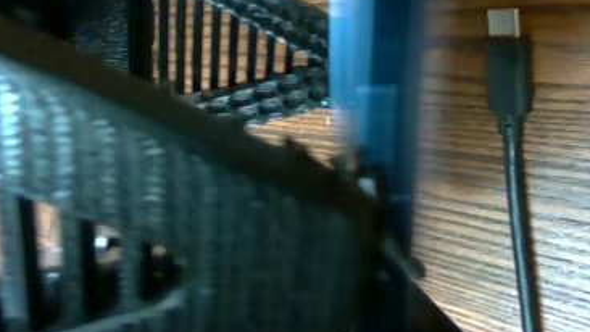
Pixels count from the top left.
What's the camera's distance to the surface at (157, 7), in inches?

The surface at (157, 7) sits about 4.7in away.

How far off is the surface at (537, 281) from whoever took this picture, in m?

The surface at (537, 281) sits about 0.155m away.

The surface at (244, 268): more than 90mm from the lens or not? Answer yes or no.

No

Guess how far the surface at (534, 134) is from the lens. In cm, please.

The camera is 13.8cm from the surface at (534, 134).

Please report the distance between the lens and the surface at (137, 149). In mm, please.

39mm, roughly.

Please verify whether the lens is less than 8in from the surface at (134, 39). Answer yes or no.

Yes

